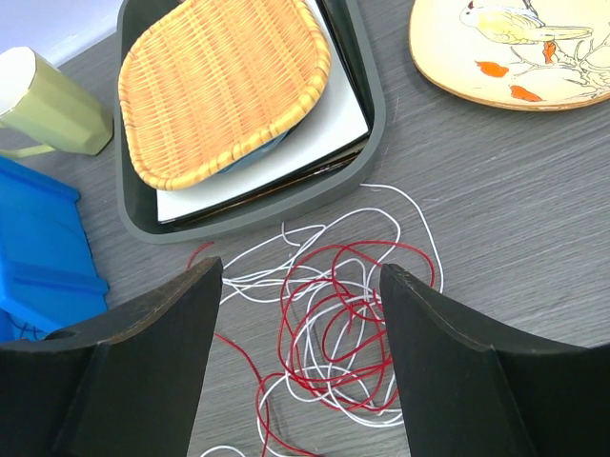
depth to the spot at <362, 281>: 30.9 centimetres
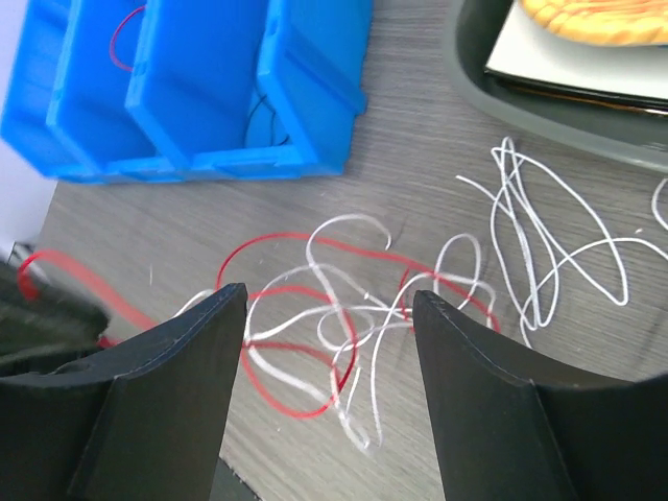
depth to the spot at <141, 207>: 49.3 centimetres
